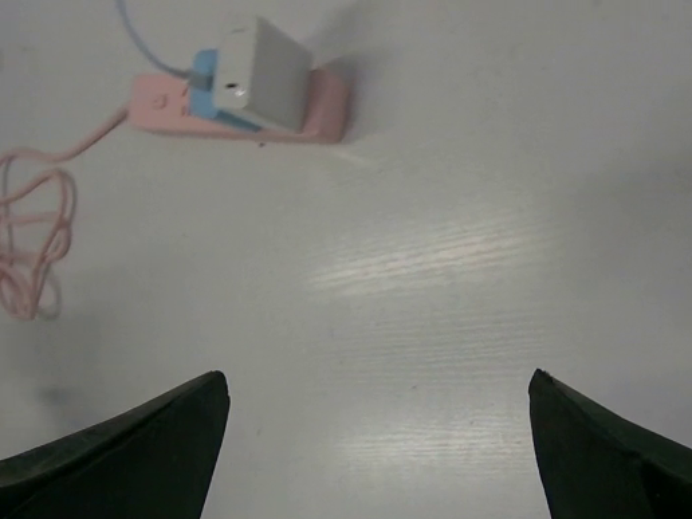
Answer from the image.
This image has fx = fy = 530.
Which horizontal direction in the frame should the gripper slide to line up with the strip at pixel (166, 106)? left
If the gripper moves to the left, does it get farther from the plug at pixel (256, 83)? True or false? false
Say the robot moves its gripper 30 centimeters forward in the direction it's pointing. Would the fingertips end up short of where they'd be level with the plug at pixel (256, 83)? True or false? false
